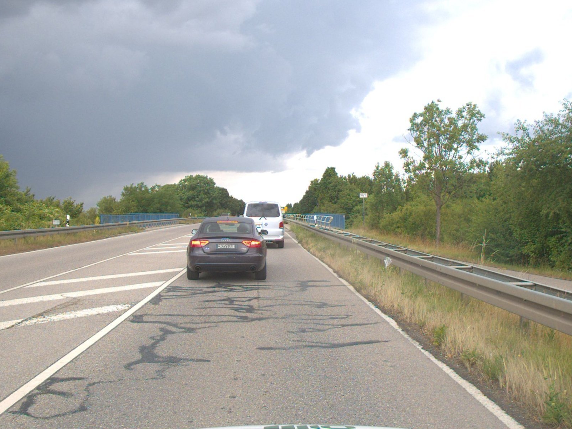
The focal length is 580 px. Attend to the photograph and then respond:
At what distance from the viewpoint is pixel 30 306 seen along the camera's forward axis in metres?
9.28

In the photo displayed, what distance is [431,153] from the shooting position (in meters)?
24.5

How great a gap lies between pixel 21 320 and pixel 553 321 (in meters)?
6.88

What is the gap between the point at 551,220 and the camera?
17.7m

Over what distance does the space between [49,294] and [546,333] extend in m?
8.55

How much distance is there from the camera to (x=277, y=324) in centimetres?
797

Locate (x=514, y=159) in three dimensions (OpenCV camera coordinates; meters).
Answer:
(5.93, -1.36, 15.04)

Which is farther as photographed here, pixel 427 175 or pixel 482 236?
pixel 427 175

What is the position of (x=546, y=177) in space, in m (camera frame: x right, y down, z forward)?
(7.31, -1.01, 16.31)

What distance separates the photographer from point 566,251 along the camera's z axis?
1530 centimetres

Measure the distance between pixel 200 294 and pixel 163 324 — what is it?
3.08m

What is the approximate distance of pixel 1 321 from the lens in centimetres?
804

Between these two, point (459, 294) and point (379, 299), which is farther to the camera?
point (379, 299)

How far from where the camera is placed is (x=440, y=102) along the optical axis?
89.2 ft

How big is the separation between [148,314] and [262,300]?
7.02 ft

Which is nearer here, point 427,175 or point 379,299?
point 379,299

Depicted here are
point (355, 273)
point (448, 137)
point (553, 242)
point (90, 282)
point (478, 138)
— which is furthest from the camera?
point (448, 137)

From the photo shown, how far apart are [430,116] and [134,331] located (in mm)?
20418

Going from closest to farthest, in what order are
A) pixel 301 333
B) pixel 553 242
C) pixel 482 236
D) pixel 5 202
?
pixel 301 333, pixel 553 242, pixel 482 236, pixel 5 202

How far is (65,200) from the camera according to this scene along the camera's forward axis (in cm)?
4115

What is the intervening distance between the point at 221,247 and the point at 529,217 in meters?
10.3

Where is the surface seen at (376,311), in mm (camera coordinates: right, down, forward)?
(1429, 1454, 9116)

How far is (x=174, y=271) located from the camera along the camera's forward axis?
594 inches
